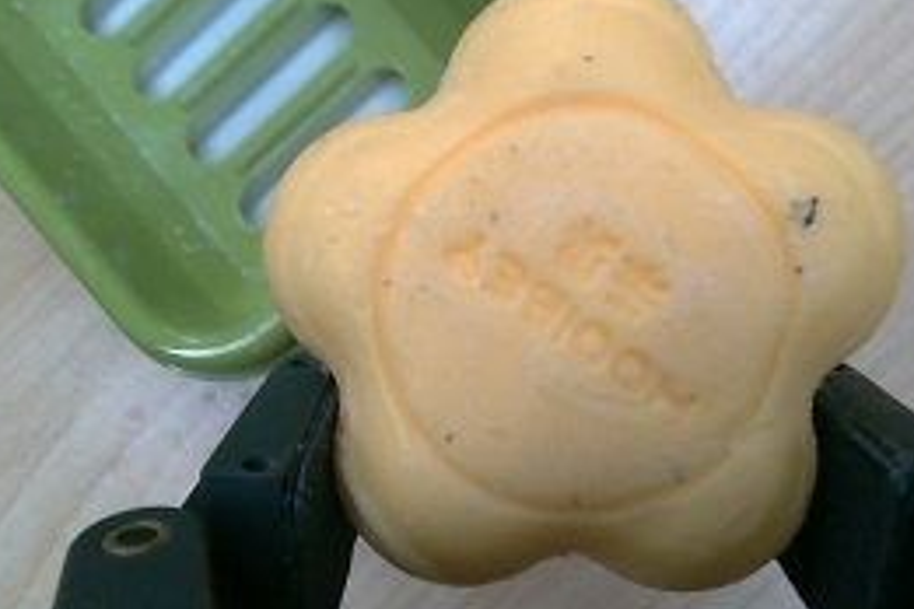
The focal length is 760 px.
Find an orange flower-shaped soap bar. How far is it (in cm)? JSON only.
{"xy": [586, 250], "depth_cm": 6.4}
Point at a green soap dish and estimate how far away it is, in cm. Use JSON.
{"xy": [138, 85], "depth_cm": 15.2}
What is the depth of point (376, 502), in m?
0.073
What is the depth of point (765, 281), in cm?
6.3
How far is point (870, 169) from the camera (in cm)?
6.7
